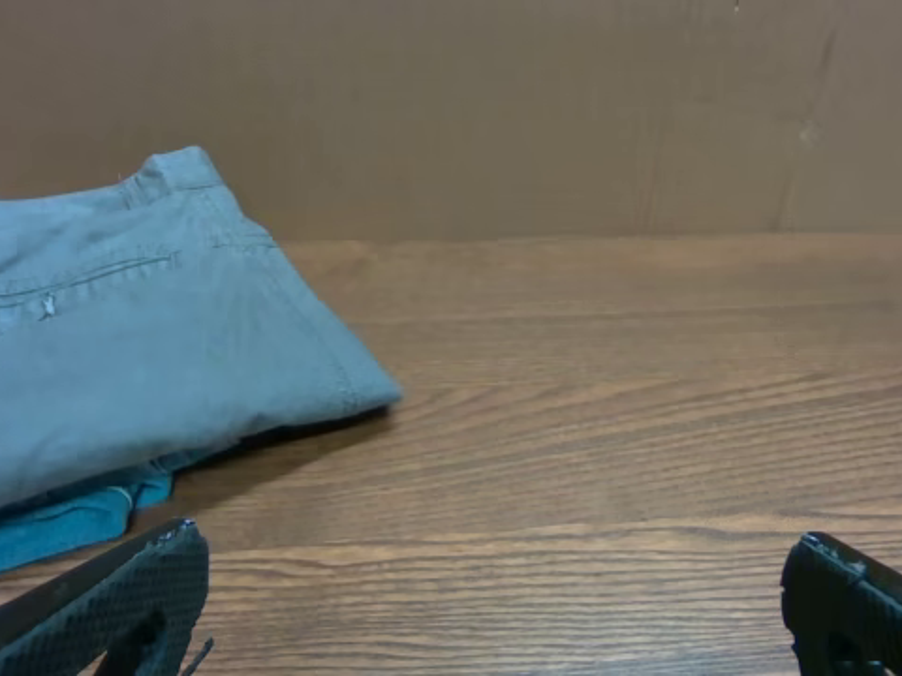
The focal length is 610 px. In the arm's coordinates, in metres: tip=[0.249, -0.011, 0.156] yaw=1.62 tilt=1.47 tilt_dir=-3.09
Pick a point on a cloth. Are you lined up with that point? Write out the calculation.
Cloth: at (119, 337)
Going straight down, the gripper lands: below the image
Error right in the image: about -0.192 m
Error up in the image: about 0.199 m
Image right, in the arm's axes = (cos(yaw), sin(yaw)) = (cos(1.62), sin(1.62)) = (-0.049, 0.999)
Image up, in the arm's axes = (-sin(yaw), cos(yaw)) = (-0.999, -0.049)
Move = error right * image right + error up * image up = -0.192 * (-0.049, 0.999) + 0.199 * (-0.999, -0.049) = (-0.189, -0.202) m
Goal = tip + move = (0.249, -0.011) + (-0.189, -0.202) = (0.060, -0.213) m
Distance to move = sqrt((-0.189)^2 + (-0.202)^2) = 0.277 m
Lined up (within 0.02 m)? 0.277 >= 0.02, so no
